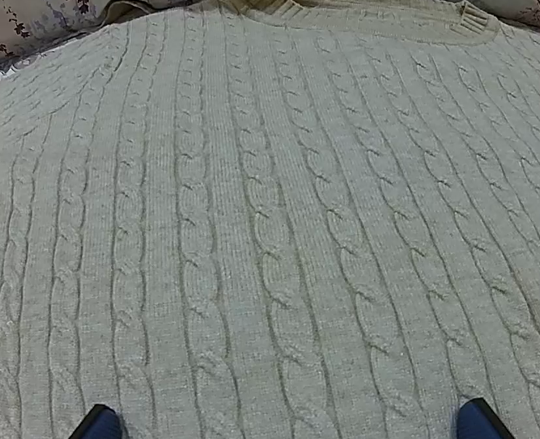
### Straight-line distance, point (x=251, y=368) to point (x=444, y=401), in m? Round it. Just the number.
0.06

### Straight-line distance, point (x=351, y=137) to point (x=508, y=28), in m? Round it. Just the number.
0.23

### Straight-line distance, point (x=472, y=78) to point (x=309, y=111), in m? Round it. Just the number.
0.11

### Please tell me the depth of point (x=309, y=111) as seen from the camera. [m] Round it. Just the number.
0.18

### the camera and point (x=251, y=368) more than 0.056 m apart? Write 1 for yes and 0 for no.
1

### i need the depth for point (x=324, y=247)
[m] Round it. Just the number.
0.13

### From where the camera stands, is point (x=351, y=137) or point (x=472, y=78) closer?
point (x=351, y=137)

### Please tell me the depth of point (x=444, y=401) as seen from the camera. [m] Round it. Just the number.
0.10

